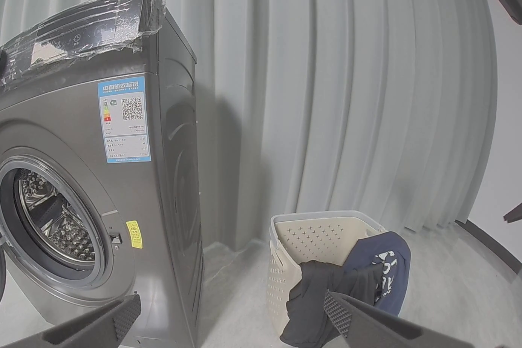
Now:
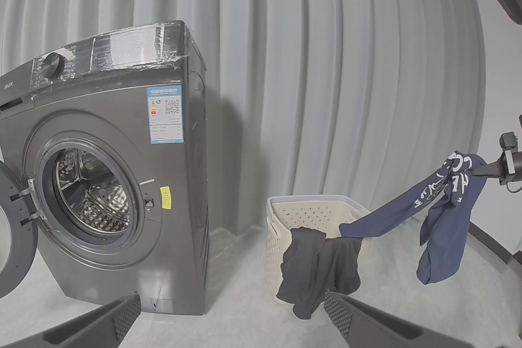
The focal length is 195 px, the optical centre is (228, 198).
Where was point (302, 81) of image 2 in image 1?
[310, 77]
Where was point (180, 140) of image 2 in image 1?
[146, 157]
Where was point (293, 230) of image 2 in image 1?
[303, 265]
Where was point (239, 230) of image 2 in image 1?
[238, 246]
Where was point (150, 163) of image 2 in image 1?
[109, 189]
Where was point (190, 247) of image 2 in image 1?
[172, 290]
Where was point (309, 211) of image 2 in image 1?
[319, 230]
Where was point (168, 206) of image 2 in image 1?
[138, 244]
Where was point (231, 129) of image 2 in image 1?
[228, 133]
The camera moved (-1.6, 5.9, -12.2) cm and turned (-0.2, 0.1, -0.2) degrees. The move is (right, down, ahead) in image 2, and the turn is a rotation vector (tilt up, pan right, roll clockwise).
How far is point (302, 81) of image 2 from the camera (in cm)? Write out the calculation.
Same point in image 1: (310, 77)
Lens distortion: too large to triangulate
Depth by eye ≈ 78.5 cm
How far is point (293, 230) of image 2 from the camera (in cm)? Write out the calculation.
Same point in image 1: (303, 265)
Lens distortion: too large to triangulate
Depth by eye ≈ 52.3 cm
